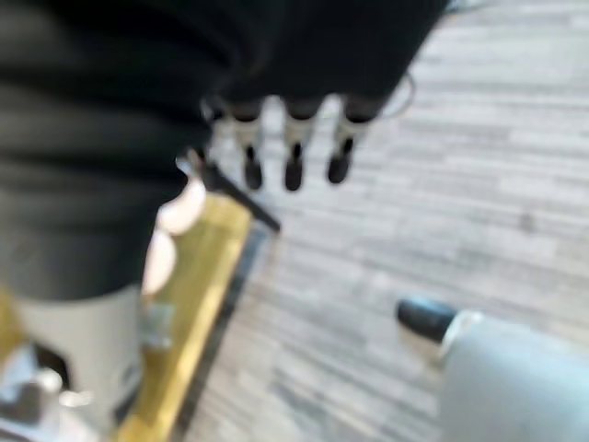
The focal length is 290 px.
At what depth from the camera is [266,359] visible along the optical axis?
25.56 inches

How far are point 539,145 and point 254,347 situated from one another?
2.323ft

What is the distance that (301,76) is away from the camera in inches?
3.26

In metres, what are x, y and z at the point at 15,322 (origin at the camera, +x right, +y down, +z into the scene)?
(-0.446, 0.146, 0.484)

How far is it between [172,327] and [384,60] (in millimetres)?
672

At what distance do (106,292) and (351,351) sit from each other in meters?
0.569

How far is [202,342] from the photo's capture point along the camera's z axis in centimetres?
61.3

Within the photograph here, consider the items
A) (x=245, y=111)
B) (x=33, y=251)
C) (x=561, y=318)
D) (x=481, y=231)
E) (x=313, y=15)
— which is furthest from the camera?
(x=481, y=231)

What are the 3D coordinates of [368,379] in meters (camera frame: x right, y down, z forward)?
(0.166, 0.275, 0.555)

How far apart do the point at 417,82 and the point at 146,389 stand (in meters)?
0.929

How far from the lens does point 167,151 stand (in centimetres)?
6.6

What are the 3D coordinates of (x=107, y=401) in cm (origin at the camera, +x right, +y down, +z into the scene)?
(-8.0, 7.7, 13.4)

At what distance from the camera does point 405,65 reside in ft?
0.277

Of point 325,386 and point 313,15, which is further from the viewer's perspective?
point 325,386

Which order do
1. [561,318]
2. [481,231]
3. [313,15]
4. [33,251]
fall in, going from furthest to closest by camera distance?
[481,231] → [561,318] → [33,251] → [313,15]

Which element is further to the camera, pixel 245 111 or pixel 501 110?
pixel 501 110

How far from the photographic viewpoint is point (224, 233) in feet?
2.161

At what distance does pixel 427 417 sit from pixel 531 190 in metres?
0.450

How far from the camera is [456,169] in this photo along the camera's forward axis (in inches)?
23.54

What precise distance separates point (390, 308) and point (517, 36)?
65.5 cm

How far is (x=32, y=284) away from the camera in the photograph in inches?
3.56

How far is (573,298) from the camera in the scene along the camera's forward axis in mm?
467

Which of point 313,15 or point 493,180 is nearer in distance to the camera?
point 313,15
